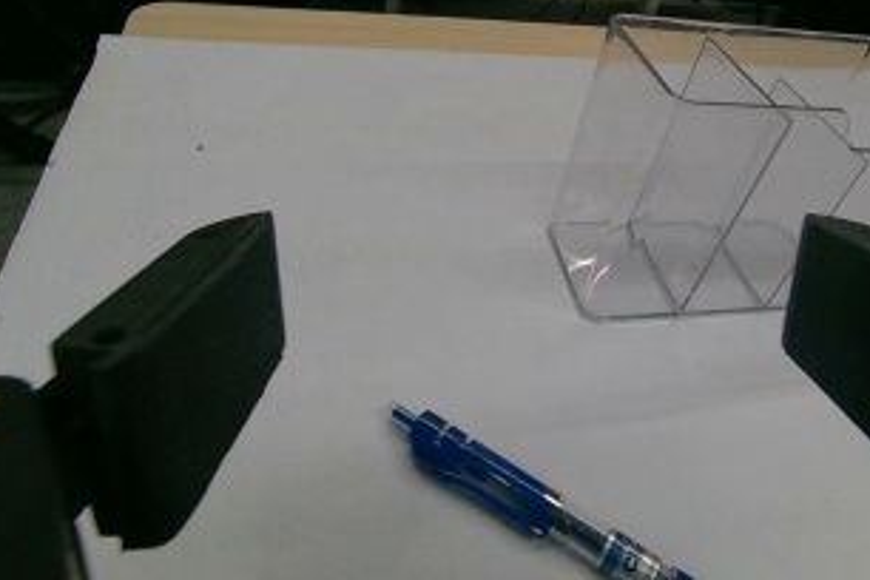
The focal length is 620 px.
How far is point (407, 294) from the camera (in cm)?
24.5
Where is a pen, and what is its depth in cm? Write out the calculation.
Pixel: (533, 501)
Opposite edges: (520, 527), (546, 486)
Size in pixels = √((546 - 520)² + (527 - 486)²) = 49 px
Actual size ≈ 1.4 cm
Distance = focal length · actual size / size in pixels = 620 · 1.4 / 49 = 17.7 cm
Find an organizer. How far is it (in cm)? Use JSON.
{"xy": [746, 177], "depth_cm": 21.3}
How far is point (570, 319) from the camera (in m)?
0.25
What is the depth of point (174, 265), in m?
0.08
